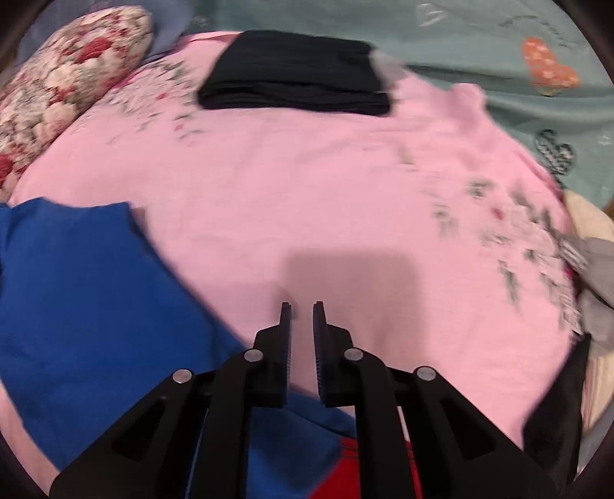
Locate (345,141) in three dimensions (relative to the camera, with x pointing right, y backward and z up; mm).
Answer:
(42, -221, 111)

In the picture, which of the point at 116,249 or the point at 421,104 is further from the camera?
the point at 421,104

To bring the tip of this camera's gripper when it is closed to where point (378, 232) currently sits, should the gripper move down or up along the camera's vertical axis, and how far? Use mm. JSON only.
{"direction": "up", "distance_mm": 50}

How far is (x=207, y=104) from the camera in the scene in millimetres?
221

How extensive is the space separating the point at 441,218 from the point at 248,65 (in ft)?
0.87

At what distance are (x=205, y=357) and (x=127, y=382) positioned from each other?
54 mm

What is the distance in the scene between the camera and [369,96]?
0.22 m

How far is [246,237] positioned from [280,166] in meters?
0.07

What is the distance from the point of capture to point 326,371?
69 mm

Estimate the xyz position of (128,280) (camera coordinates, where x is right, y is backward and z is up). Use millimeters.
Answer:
(-109, -116, -19)

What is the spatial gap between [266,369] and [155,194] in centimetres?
17.7

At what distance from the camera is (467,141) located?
9.03 inches

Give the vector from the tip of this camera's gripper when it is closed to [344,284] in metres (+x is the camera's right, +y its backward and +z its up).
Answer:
(0.026, -0.026, 0.014)

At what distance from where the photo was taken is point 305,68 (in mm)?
205

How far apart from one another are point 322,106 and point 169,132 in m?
0.17

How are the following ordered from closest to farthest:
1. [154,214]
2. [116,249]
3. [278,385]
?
[278,385] → [116,249] → [154,214]

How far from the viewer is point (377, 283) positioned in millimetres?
158

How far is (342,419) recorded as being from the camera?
3.85 inches

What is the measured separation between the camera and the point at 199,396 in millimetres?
57

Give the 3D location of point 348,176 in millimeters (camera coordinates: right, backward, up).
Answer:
(39, -200, 65)

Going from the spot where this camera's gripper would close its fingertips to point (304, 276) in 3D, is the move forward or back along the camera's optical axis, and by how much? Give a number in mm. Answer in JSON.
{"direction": "forward", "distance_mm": 26}

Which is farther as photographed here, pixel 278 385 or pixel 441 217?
pixel 441 217

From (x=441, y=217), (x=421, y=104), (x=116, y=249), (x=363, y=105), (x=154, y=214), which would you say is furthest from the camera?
(x=421, y=104)

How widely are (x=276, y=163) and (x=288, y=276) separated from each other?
10.5 cm

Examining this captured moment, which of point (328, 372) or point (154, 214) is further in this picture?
point (154, 214)

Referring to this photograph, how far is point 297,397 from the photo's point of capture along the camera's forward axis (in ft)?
0.34

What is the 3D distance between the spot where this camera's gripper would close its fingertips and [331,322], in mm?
22
